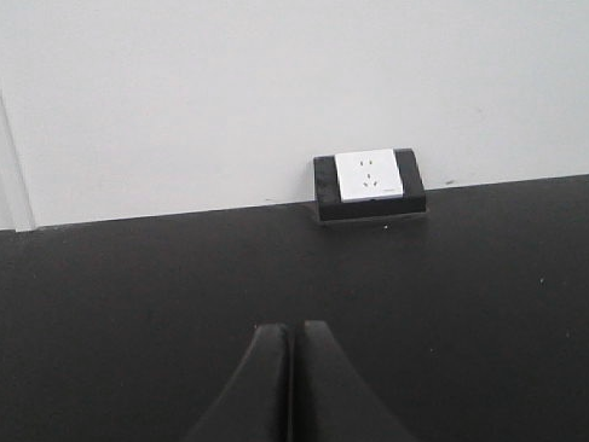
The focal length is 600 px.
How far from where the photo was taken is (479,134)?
2.841ft

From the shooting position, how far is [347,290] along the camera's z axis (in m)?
0.63

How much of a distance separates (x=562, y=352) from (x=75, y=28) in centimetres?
68.6

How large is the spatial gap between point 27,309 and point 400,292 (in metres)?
0.40

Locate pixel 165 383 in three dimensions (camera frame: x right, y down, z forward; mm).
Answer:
(-109, 137, 506)

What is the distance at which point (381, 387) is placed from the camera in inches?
18.81

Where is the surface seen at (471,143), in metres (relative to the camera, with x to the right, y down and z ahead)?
(0.256, -0.113, 0.870)

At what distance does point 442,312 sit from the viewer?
572mm

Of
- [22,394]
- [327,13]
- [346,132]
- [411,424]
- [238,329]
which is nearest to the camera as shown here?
[411,424]

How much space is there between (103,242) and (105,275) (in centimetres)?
11.3

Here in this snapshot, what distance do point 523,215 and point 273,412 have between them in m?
0.75

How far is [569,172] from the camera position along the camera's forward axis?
892mm

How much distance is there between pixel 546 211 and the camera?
0.78m

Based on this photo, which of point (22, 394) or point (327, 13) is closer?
point (22, 394)

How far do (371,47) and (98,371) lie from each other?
0.54 meters

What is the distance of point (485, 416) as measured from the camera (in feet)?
1.44

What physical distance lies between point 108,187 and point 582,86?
690 millimetres

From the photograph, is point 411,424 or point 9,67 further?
point 9,67

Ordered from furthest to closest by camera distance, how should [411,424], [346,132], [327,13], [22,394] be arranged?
[346,132], [327,13], [22,394], [411,424]

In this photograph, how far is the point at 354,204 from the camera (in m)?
0.80

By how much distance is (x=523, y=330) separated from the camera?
53.4cm

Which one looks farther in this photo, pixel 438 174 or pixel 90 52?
pixel 438 174

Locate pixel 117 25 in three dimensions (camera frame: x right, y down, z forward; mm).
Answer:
(-232, -257, 786)
